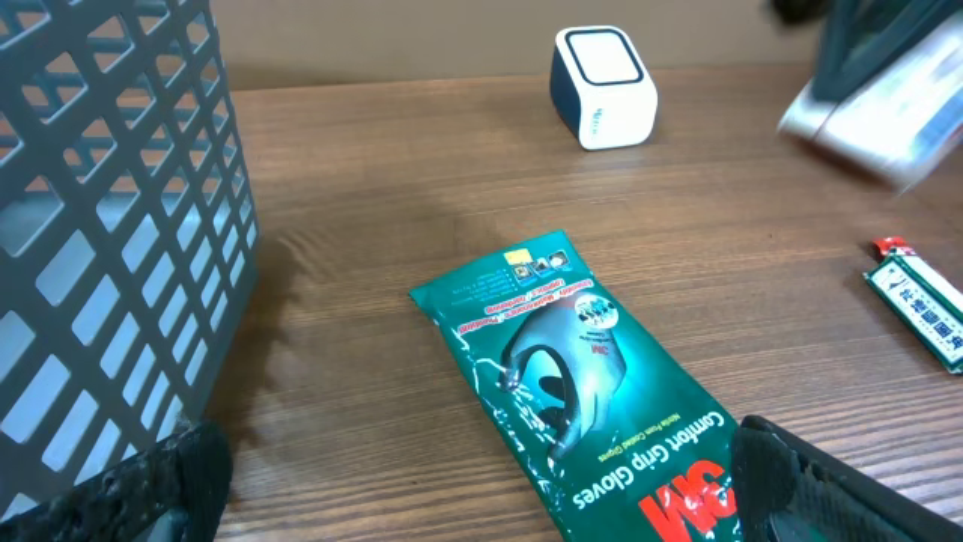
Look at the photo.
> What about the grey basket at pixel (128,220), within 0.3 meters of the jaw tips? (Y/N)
Y.
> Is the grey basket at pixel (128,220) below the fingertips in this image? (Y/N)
N.
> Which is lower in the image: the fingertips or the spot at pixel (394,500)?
The spot at pixel (394,500).
